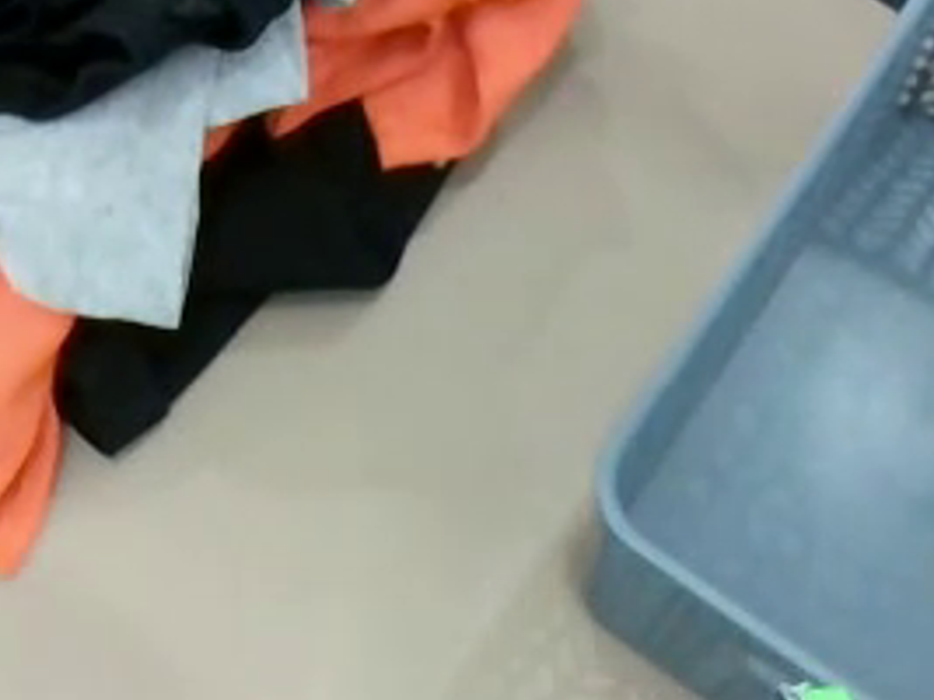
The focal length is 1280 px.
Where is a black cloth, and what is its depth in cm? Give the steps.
Location: (309, 211)
Edges: (110, 454), (369, 133)
Span in pixels = √((369 - 110)² + (454 - 133)²) = 412 px
Real span ≈ 16.1 cm
Depth = focal length · real span / span in pixels = 1280 · 16.1 / 412 = 50.0 cm
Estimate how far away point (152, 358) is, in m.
0.48
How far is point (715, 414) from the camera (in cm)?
49.1
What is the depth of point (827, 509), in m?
0.48
